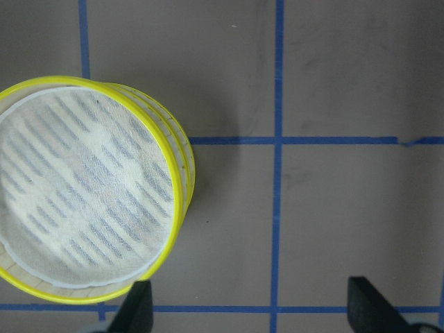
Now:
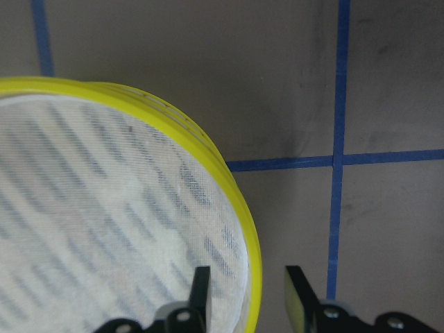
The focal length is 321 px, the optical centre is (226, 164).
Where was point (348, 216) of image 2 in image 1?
[286, 182]
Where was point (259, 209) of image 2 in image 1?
[220, 172]
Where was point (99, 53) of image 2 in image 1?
[117, 62]
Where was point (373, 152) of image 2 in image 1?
[304, 135]
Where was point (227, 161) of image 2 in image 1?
[198, 137]
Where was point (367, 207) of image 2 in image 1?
[301, 176]
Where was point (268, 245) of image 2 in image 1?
[227, 199]
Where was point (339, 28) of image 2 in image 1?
[276, 47]
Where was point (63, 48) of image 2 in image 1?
[95, 59]
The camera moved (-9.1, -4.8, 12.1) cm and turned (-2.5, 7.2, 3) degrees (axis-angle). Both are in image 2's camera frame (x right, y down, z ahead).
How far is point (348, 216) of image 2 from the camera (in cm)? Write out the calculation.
Same point in image 1: (286, 182)
Lens distortion: small
Corrected for the turn = (286, 182) rotated by (2.5, -7.2, -3) degrees = (245, 166)
Disparity in x = 245 − 348 = -103 px
Pixels from centre = 245 − 226 = 19 px
Depth = (focal length × move right − pixels from centre × move ahead) ÷ disparity = (321 × (-9.1) − 19 × 12.1) ÷ (-103) = (-2921.1 − 229.9) ÷ (-103) = -3151 ÷ (-103) = 30.6 cm
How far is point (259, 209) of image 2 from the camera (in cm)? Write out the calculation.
Same point in image 1: (220, 172)
Lens distortion: small
Corrected for the turn = (220, 172) rotated by (2.5, -7.2, -3) degrees = (179, 159)
Disparity in x = 179 − 259 = -80 px
Pixels from centre = 179 − 226 = -47 px
Depth = (focal length × move right − pixels from centre × move ahead) ÷ disparity = (321 × (-9.1) − (-47) × 12.1) ÷ (-80) = (-2921.1 − (-568.7)) ÷ (-80) = -2352.4 ÷ (-80) = 29.4 cm
